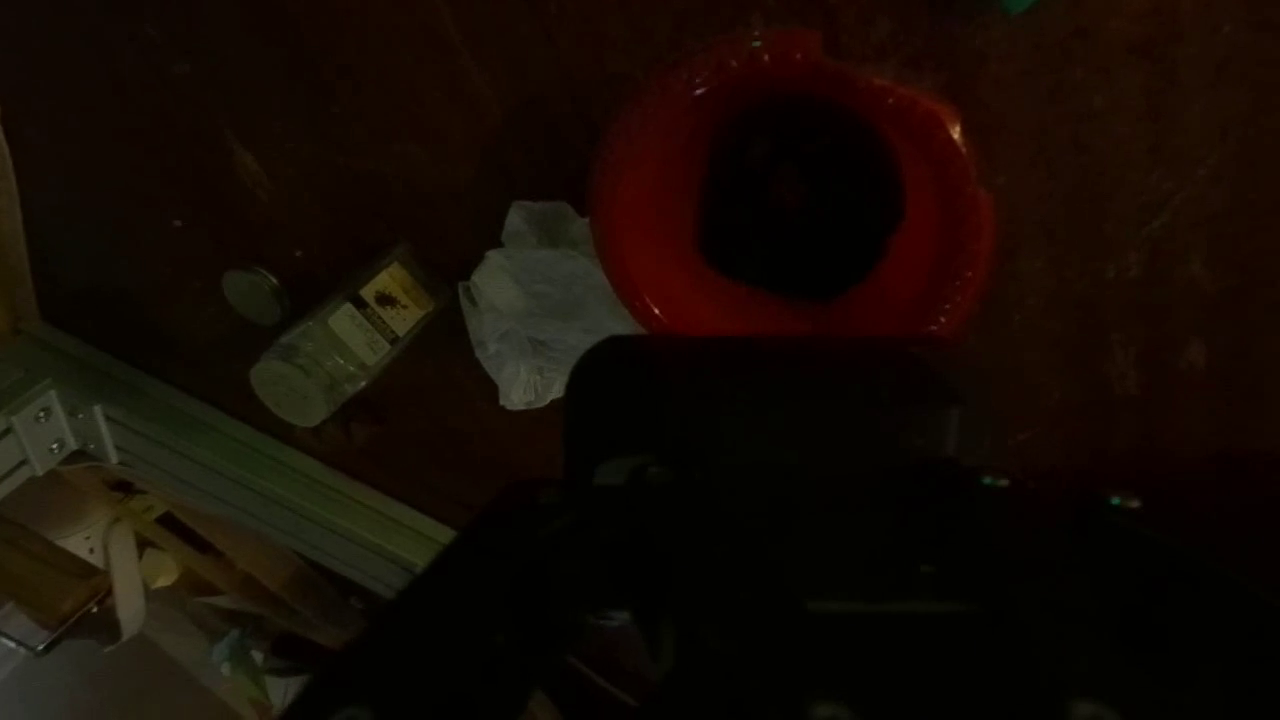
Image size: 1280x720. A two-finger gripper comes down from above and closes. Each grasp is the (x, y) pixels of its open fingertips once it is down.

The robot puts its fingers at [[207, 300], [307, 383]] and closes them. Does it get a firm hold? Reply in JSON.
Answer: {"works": false, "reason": "slips"}

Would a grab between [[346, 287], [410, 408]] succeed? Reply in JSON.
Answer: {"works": false, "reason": "slips"}

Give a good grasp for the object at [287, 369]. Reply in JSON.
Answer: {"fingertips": [[276, 309], [382, 398]]}

